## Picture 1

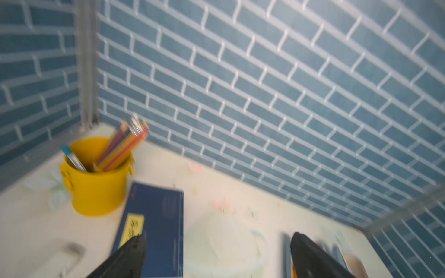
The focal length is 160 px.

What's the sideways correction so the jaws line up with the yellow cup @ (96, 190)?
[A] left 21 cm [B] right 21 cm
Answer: A
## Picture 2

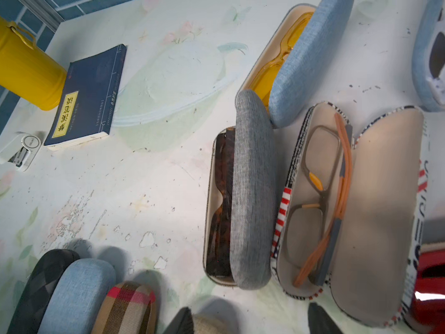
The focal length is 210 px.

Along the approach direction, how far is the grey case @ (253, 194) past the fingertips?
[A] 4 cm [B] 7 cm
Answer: B
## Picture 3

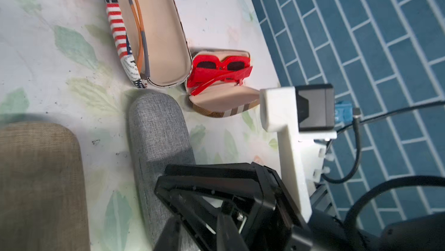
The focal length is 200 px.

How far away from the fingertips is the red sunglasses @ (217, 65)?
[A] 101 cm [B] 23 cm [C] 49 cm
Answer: B
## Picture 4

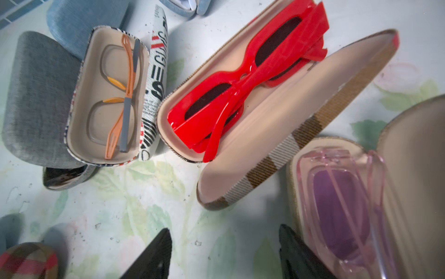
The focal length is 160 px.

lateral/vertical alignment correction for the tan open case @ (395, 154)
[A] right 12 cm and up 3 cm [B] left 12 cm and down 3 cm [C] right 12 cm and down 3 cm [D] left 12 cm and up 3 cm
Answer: A
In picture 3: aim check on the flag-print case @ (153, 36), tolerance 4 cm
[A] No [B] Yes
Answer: A
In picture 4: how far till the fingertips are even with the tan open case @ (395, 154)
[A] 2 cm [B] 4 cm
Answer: B
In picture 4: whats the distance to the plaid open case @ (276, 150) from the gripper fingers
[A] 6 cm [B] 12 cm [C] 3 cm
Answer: A
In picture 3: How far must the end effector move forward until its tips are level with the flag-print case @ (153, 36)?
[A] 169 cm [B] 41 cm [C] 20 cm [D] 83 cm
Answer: C
